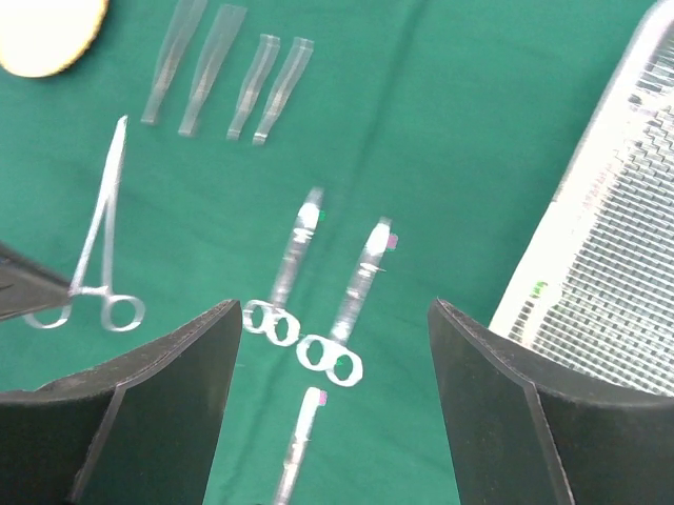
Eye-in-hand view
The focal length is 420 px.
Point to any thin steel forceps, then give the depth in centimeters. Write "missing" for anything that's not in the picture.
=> column 100, row 237, 43.7 centimetres
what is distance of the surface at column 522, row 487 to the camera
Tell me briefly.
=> I'd estimate 7.4 centimetres.
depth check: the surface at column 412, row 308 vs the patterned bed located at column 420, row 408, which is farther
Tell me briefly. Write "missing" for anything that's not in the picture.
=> missing
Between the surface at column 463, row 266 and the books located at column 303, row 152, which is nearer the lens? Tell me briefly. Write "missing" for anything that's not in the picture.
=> missing
